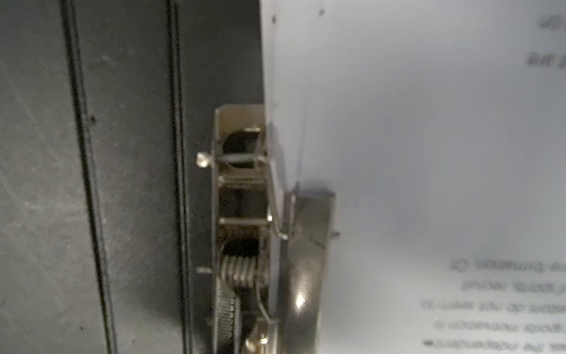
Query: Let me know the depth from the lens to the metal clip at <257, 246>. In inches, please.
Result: 3.4 inches
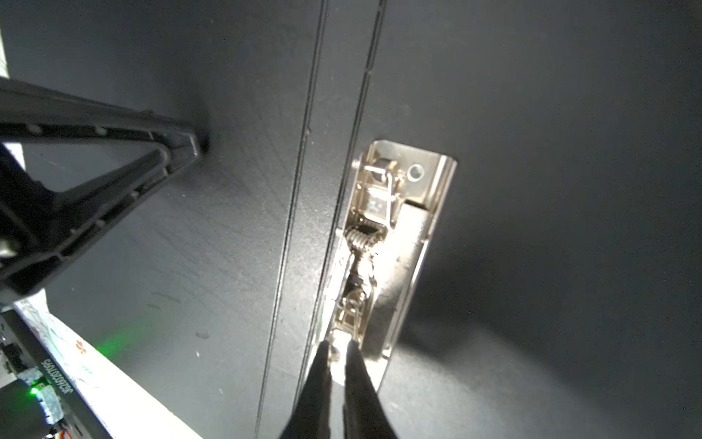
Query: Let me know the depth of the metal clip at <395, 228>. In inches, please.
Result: 3.4 inches
